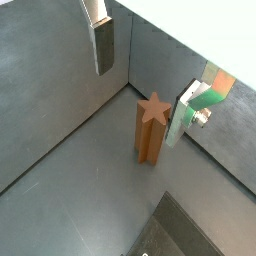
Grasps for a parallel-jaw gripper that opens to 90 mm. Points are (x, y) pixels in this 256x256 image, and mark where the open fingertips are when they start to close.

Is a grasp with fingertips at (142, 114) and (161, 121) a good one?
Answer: No

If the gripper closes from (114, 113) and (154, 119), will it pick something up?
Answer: No

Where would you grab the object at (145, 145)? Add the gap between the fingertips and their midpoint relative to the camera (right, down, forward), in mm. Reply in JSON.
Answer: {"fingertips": [[130, 116], [173, 128]], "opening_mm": 75, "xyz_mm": [45, -8, 268]}

